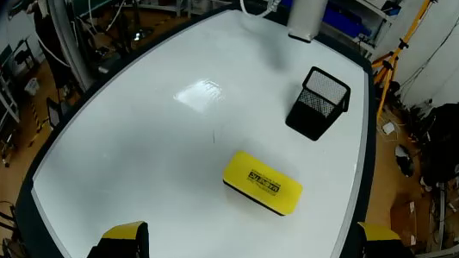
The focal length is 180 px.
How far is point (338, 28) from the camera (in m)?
1.33
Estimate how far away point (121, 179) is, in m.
0.23
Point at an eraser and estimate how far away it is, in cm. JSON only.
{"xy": [263, 182], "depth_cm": 24.3}
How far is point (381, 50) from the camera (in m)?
1.50
